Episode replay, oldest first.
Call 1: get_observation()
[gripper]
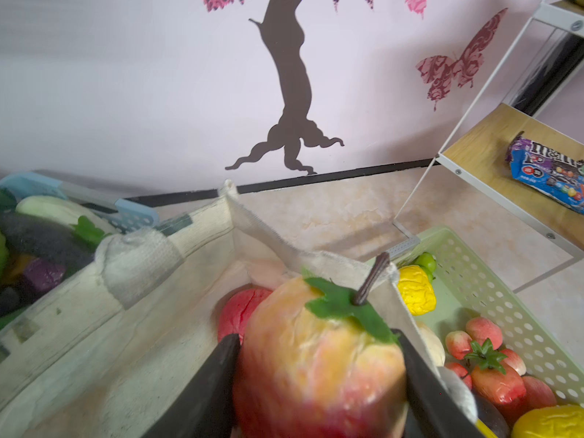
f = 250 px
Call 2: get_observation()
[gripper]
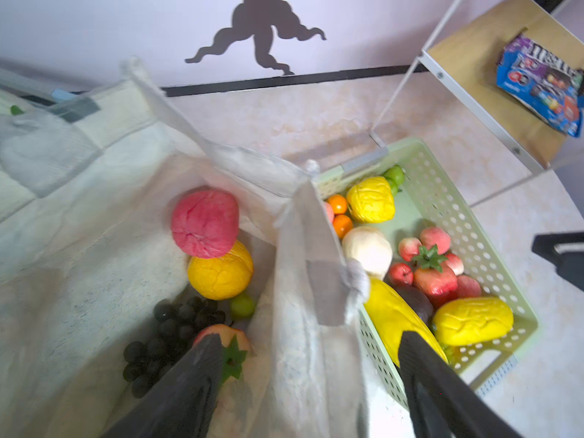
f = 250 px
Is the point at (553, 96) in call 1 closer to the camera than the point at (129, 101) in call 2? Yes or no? No.
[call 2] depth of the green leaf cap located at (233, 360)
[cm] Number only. 26.0
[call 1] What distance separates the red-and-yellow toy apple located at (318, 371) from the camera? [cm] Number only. 6.5
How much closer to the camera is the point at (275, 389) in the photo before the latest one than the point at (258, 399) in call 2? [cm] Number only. 19.1
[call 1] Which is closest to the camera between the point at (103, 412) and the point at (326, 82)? point at (103, 412)
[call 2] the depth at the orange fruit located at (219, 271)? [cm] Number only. 28.4
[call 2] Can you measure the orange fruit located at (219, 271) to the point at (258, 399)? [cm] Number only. 12.9
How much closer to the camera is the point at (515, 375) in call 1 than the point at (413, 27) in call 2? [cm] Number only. 19.2
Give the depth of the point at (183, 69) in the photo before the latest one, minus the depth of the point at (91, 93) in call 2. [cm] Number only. 20.2
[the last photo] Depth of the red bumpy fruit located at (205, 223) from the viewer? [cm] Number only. 23.9
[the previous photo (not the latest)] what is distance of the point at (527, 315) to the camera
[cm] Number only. 30.5
